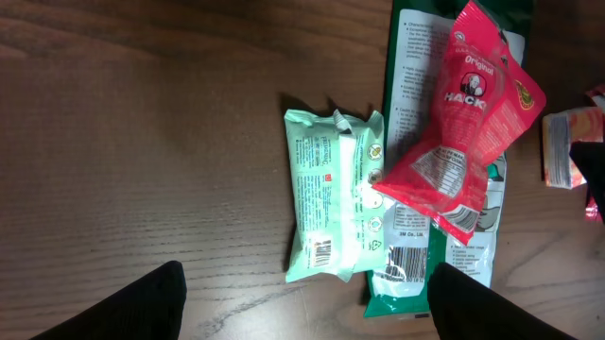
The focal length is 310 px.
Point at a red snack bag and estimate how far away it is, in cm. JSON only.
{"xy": [488, 103], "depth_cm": 21.3}
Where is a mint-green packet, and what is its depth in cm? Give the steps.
Pixel: (335, 143)
Endpoints: (334, 111), (335, 274)
Size in pixels = sqrt((335 - 334)^2 + (274 - 111)^2) = 163 px
Real size ≈ 12.7 cm
Depth = focal length * real size / size in pixels = 310 * 12.7 / 163 = 24.2 cm
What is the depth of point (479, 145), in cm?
22.9
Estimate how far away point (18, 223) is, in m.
0.19
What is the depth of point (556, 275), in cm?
34.5
